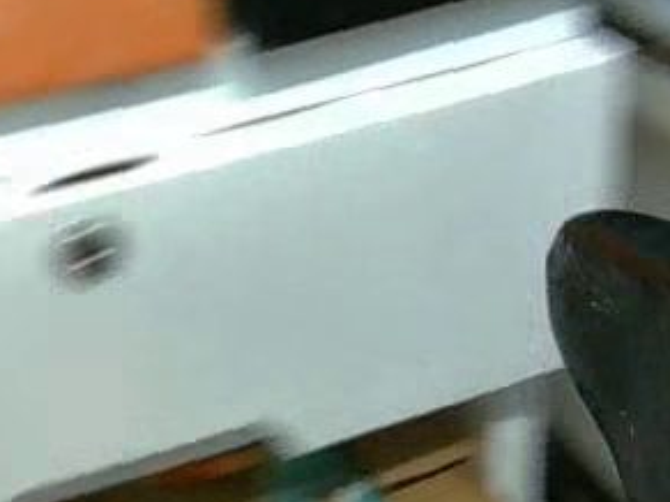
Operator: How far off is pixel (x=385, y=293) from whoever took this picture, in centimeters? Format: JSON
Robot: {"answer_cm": 36.1}
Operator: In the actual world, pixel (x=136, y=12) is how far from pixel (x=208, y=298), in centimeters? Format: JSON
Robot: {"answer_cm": 10.3}
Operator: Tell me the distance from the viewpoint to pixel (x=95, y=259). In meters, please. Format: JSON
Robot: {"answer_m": 0.302}
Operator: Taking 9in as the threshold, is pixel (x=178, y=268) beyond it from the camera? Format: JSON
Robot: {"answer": true}
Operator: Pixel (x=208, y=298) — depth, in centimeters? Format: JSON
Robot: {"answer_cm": 32.8}
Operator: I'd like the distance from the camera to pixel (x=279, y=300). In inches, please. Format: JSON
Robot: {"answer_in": 13.5}
